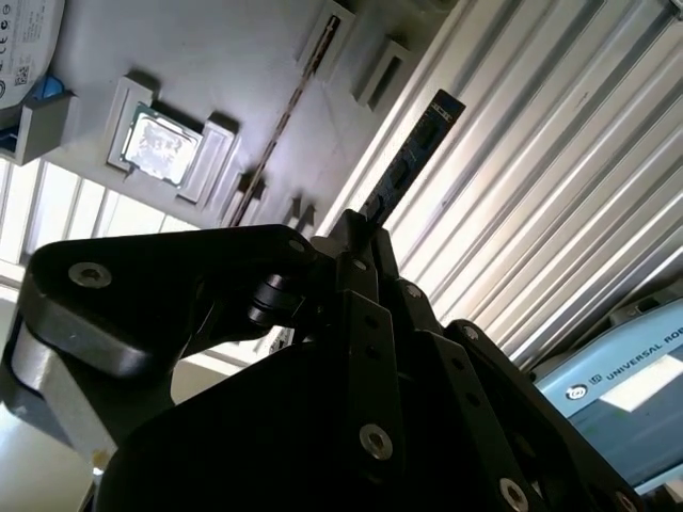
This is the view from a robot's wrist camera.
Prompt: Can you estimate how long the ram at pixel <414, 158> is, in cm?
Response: 5.0 centimeters

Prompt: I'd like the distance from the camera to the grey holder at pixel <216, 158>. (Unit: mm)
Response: 245 millimeters

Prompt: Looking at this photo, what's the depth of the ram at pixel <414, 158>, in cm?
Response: 13.7 centimeters

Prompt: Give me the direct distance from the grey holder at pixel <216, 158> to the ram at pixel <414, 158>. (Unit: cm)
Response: 14.7 centimeters

